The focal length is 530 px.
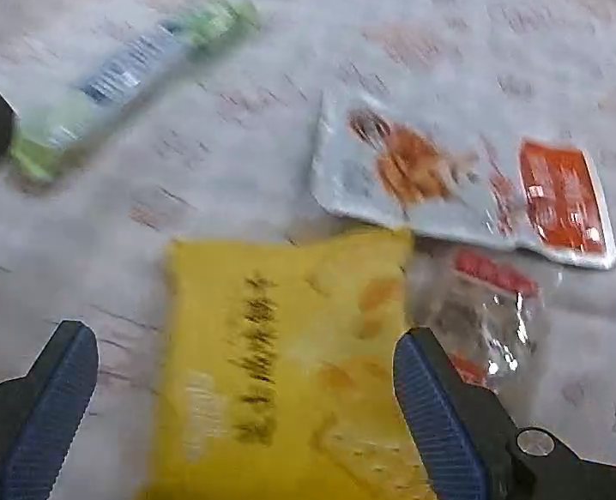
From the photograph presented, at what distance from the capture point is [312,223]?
192 millimetres

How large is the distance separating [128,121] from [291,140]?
0.07 m

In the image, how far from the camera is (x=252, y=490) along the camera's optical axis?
0.12 meters

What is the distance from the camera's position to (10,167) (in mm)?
193

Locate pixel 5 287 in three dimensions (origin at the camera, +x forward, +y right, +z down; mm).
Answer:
(164, -105, 15)

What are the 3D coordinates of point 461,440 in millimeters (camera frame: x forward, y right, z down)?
(84, 27, 33)

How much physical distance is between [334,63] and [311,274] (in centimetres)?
13.1

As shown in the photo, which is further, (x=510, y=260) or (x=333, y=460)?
(x=510, y=260)

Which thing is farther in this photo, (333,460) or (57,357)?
(333,460)

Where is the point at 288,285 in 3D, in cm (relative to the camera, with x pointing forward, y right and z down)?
(15.6, -0.6, 1.0)

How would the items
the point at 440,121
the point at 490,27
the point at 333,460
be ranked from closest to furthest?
the point at 333,460 < the point at 440,121 < the point at 490,27

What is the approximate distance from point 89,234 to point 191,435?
0.295ft

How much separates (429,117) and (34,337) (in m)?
0.18

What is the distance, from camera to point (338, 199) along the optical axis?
188 millimetres

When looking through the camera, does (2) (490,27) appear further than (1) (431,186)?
Yes

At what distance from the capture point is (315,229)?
0.19m

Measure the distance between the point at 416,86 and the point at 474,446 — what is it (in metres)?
0.20

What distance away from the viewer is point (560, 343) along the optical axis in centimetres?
17.3

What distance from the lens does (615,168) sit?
22.4 cm

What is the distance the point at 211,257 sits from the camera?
16.6cm

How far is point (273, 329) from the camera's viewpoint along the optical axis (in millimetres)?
146

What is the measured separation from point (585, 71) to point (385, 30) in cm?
12.3

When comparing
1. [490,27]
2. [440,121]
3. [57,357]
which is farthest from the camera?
[490,27]
